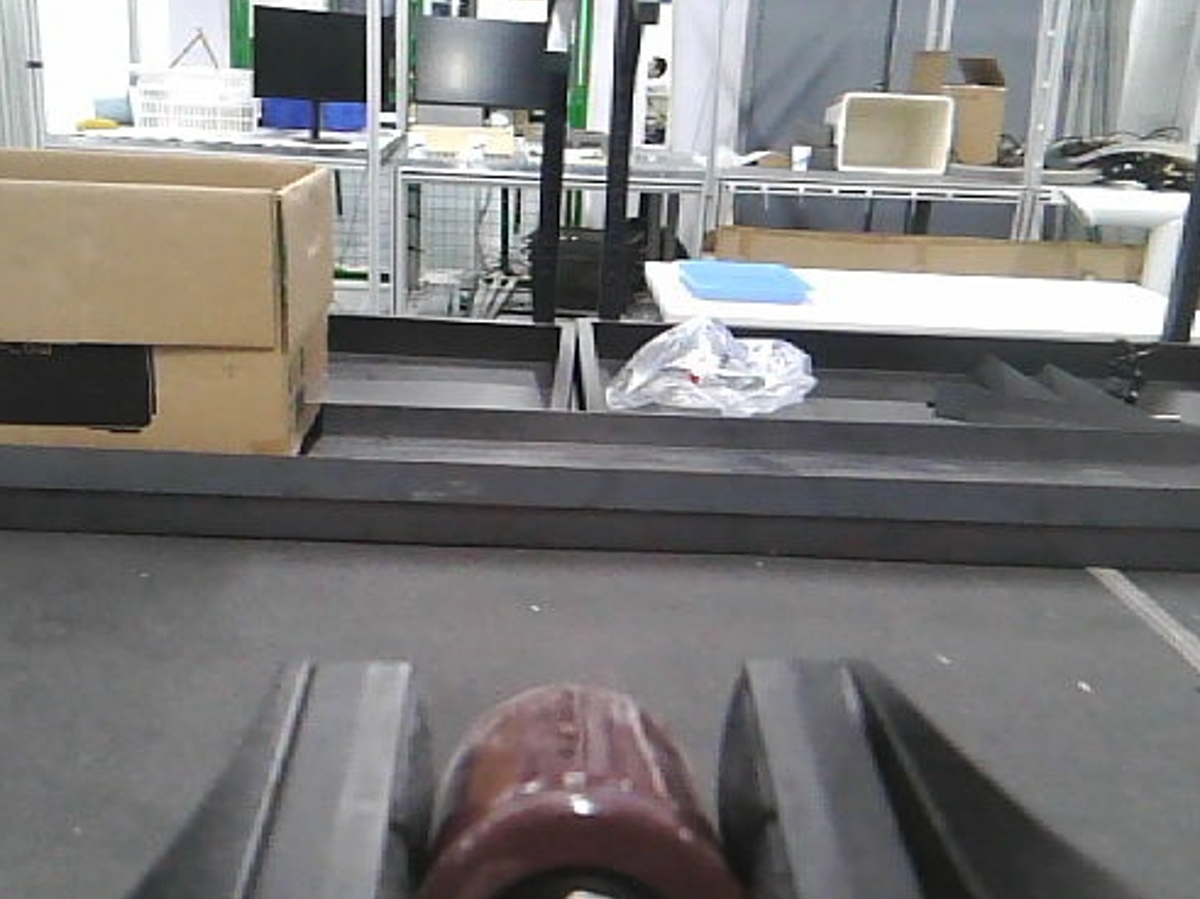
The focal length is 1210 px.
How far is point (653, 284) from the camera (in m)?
2.18
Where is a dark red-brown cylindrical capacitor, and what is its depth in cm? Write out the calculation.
Location: (575, 853)
Endpoints: (426, 864), (727, 864)
Apparent size = 727 − 426 = 301 px
Actual size ≈ 2.3 cm
Depth = focal length × actual size ÷ apparent size = 1210 × 2.3 ÷ 301 = 9.2 cm
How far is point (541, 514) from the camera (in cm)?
100.8
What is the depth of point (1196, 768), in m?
0.74
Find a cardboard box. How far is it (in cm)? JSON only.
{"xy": [64, 279], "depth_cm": 95.6}
